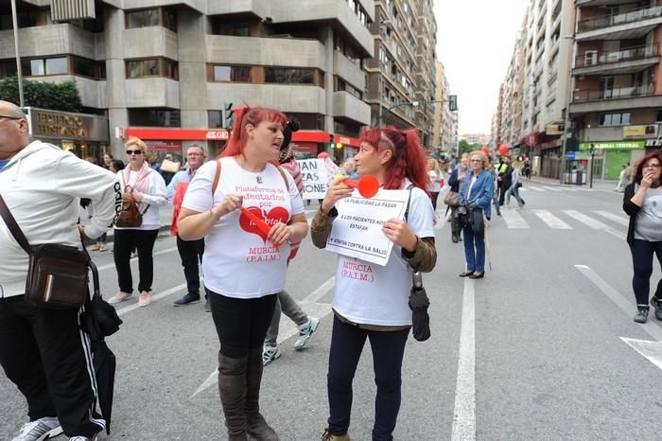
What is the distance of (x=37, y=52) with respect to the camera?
29.1 meters

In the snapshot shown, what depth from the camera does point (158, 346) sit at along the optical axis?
3898 mm

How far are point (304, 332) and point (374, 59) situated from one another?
45.7 m

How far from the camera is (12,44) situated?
29.6 m

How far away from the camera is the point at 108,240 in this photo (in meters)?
9.31

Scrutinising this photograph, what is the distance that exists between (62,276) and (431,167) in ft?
33.8

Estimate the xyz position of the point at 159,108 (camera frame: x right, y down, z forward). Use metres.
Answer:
(-12.50, -8.16, 31.14)

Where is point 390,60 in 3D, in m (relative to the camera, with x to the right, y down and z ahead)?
(7.11, -19.29, 51.44)

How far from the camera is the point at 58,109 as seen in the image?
91.4ft

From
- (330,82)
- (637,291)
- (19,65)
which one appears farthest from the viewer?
(330,82)

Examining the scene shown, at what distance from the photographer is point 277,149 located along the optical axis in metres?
2.33

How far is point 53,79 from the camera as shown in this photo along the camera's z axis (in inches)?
1152

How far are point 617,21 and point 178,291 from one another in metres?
43.1

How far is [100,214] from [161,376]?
1.47 metres

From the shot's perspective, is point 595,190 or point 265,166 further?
point 595,190

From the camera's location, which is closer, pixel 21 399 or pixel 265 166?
pixel 265 166

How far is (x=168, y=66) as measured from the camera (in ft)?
99.3

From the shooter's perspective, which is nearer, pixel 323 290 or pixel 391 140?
pixel 391 140

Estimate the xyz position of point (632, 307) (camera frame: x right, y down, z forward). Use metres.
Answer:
(3.62, 1.04, 5.14)

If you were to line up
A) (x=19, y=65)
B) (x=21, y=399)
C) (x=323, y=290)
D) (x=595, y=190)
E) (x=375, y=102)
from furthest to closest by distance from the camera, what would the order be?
(x=375, y=102)
(x=595, y=190)
(x=19, y=65)
(x=323, y=290)
(x=21, y=399)

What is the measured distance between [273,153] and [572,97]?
44933mm

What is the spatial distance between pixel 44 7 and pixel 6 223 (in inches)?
1371

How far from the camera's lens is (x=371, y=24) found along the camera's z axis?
4431cm
